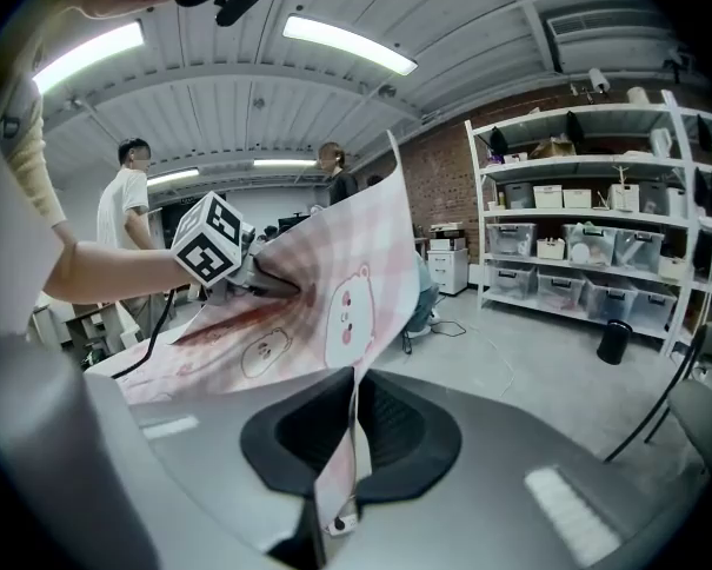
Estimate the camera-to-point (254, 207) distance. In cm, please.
407 cm
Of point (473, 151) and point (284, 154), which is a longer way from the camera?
Point (284, 154)
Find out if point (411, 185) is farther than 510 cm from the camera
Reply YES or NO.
NO
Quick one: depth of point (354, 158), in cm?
376 cm
